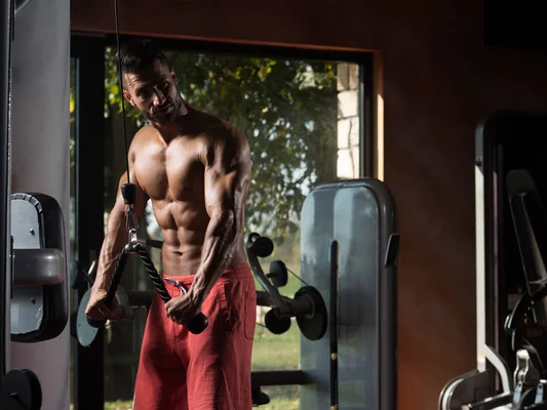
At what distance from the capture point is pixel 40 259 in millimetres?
1064

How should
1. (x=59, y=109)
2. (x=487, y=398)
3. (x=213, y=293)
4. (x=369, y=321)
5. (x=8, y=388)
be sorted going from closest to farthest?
(x=8, y=388), (x=59, y=109), (x=213, y=293), (x=369, y=321), (x=487, y=398)

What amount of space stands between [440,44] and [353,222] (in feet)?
5.32

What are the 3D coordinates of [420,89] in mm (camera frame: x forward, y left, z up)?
(5233, -826, 650)

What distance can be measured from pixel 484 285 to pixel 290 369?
1124 millimetres

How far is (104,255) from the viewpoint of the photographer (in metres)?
3.44

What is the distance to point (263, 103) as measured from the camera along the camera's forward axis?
500 cm

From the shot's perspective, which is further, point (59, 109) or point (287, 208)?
point (287, 208)

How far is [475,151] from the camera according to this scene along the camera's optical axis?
206 inches

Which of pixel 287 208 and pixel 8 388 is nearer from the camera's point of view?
pixel 8 388

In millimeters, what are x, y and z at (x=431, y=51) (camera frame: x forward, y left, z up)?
(5264, -894, 868)

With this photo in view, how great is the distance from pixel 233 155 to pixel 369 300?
1090 millimetres

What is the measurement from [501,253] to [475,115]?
861mm

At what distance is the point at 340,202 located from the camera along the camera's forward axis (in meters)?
4.27

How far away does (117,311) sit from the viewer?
11.7 feet

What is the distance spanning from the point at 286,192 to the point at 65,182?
3832 millimetres

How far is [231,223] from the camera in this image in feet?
10.3

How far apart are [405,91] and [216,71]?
108 cm

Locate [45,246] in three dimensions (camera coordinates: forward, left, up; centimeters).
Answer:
(115, 28, -5)

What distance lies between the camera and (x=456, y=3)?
5.34 metres

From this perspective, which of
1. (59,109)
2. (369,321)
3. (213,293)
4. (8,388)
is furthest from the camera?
(369,321)

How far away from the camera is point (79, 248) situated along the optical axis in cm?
454

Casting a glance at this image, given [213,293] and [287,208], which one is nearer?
[213,293]
